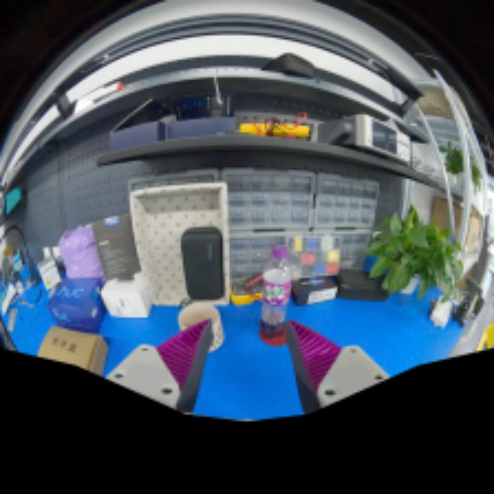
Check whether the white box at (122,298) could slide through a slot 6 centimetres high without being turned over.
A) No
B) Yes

A

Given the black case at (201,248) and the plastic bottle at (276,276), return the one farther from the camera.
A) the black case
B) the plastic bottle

A

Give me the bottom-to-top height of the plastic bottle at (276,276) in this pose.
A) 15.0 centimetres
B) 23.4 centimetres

B

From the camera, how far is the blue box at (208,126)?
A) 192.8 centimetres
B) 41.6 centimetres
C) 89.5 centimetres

B

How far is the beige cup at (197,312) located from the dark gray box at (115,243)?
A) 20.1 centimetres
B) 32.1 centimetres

B

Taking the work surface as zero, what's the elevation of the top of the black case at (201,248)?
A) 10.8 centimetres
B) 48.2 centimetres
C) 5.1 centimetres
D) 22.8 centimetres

D

